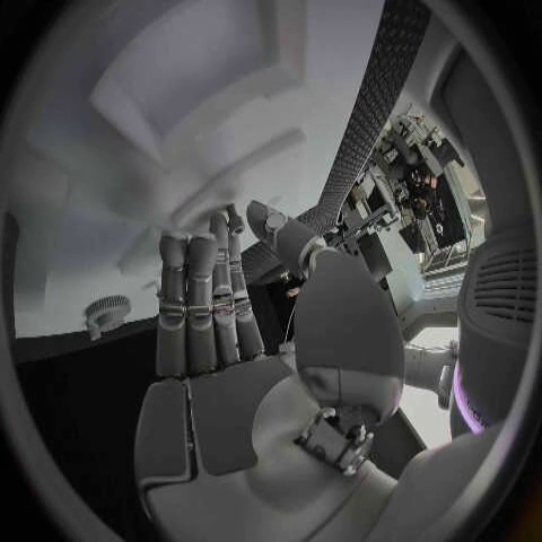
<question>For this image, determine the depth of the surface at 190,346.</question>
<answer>Roughly 3.1 in from the viewpoint.</answer>
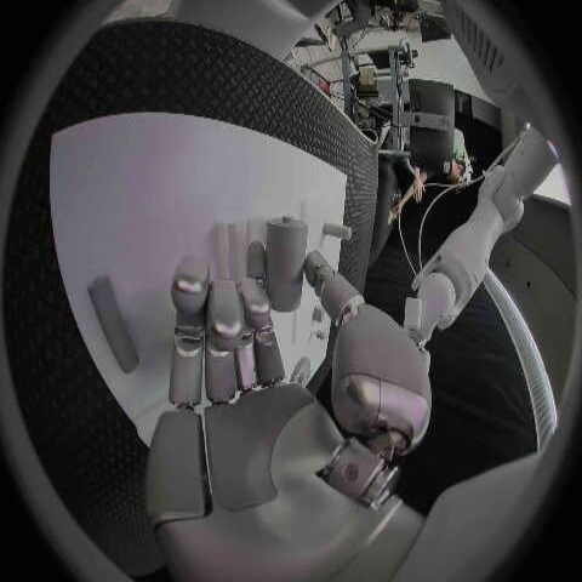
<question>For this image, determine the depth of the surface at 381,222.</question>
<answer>Roughly 47.7 in from the viewpoint.</answer>
